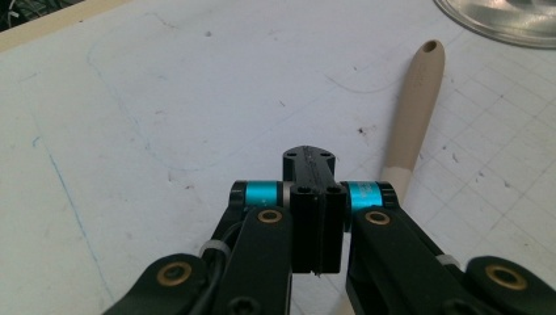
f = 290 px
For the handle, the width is 2.2 cm.
